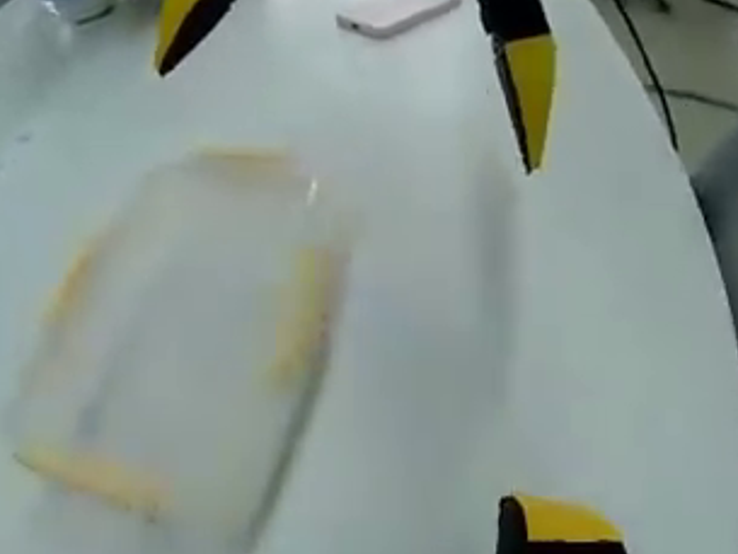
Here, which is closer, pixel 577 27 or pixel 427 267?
pixel 427 267

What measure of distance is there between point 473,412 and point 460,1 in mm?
481

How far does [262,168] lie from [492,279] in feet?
0.598

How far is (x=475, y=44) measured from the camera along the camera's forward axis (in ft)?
1.534

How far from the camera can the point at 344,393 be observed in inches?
9.86

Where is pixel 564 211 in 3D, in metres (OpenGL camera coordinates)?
(0.133, 0.041, -0.322)

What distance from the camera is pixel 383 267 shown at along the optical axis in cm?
29.9

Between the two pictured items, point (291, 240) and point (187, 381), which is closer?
point (187, 381)

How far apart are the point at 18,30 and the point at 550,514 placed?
1.012 m

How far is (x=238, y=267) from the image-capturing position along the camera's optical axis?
0.303 m

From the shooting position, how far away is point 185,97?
438 mm

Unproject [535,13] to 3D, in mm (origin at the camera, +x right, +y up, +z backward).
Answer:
(68, 92, -164)

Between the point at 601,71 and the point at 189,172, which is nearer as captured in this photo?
the point at 189,172

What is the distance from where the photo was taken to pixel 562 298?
281 millimetres

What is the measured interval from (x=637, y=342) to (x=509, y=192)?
0.429 feet

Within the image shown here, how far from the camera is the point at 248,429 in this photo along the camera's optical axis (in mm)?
238

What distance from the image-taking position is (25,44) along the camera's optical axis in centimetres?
62.5

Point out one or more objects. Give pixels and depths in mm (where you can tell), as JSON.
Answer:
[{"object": "white table", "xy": [460, 393], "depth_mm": 248}, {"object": "clear plastic food container", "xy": [180, 347]}]
